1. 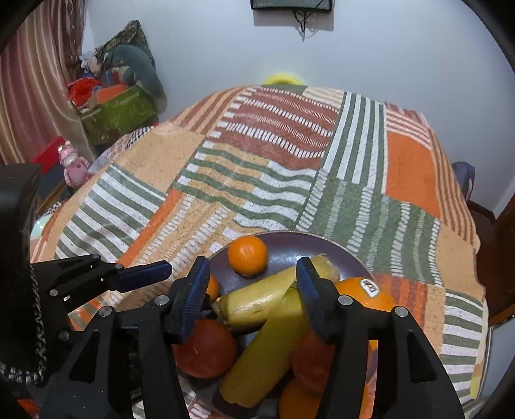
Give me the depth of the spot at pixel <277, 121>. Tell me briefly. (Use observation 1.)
Looks like 31.2 cm.
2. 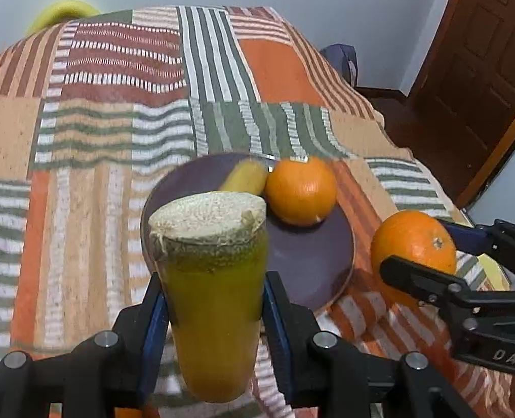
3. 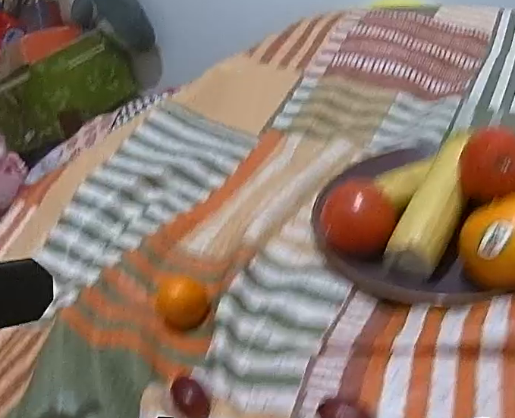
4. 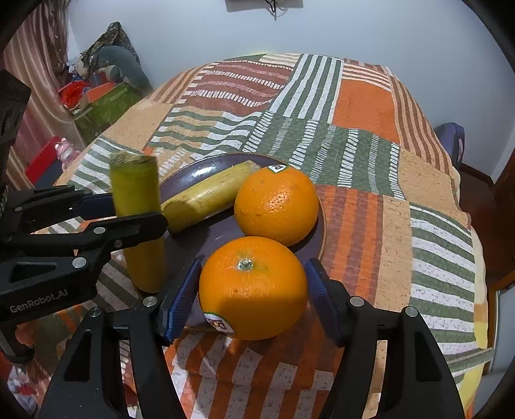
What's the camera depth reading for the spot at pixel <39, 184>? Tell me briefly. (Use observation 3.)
44.7 cm, roughly.
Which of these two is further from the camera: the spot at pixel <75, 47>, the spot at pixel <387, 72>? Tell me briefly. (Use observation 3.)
It's the spot at pixel <75, 47>.
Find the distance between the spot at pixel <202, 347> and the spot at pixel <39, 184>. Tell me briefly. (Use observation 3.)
Roughly 28.1 cm.
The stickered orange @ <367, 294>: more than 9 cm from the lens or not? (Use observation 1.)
yes
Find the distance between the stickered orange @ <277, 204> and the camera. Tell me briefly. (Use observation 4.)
Somewhere near 13.5 cm.
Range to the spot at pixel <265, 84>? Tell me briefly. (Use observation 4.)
Somewhere near 33.1 cm.
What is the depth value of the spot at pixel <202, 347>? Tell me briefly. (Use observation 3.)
Close to 27.4 cm.
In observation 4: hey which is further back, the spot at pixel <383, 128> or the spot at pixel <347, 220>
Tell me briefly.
It would be the spot at pixel <383, 128>.
